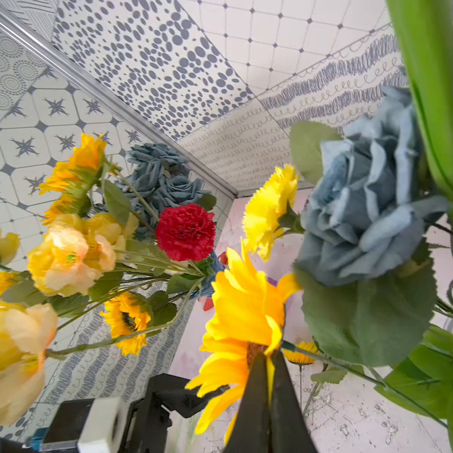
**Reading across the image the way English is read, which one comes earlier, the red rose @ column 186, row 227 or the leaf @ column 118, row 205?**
The leaf

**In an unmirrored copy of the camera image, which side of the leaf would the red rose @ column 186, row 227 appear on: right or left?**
Right

